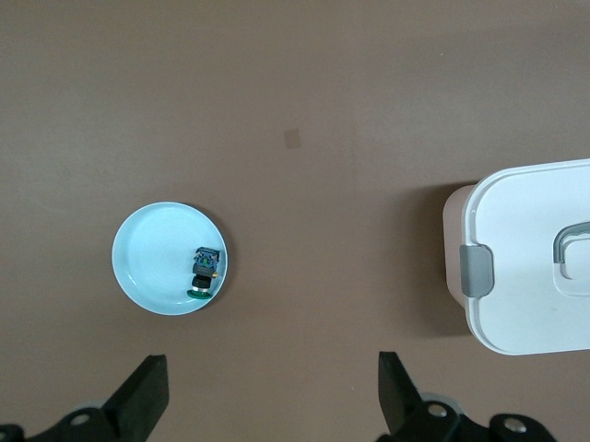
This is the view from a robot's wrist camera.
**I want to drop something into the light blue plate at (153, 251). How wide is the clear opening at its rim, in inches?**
7

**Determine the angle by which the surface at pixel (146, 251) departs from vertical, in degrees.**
90

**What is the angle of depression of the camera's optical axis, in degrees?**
84

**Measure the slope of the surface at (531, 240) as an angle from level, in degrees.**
0

